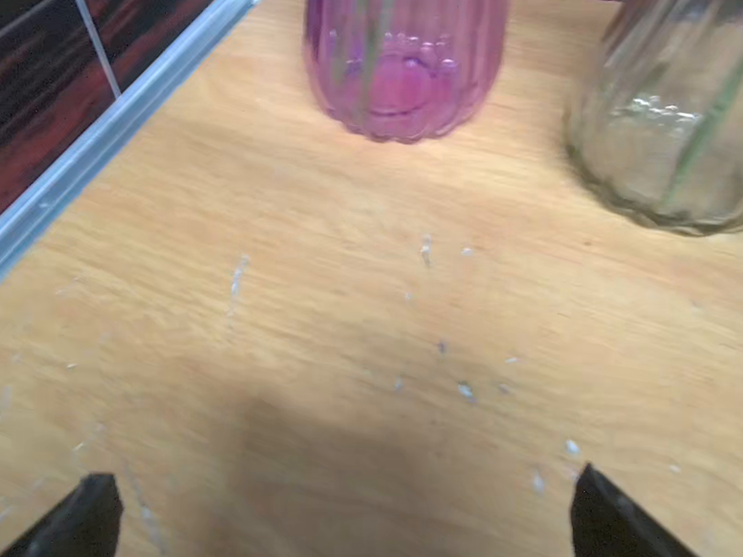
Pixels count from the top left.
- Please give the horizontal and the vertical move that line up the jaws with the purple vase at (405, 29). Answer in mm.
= 32 to the right and 71 up
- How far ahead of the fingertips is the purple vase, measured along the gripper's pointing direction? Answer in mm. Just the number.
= 165
